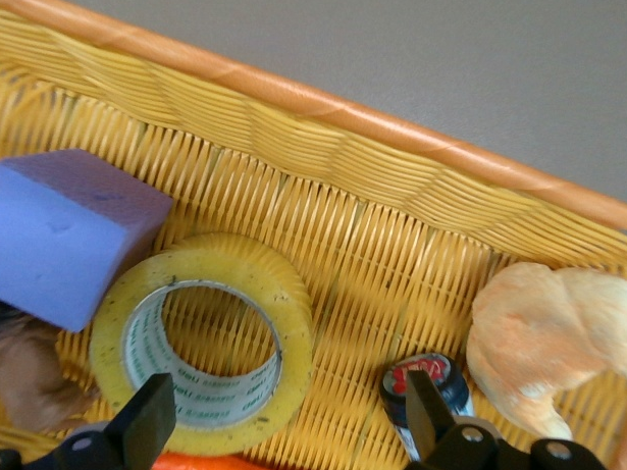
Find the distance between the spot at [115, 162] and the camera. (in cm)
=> Looks like 22 centimetres.
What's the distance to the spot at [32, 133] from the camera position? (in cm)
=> 22 centimetres, roughly.
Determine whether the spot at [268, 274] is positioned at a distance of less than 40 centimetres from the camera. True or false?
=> True
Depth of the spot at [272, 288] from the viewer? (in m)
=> Estimated at 0.18 metres.
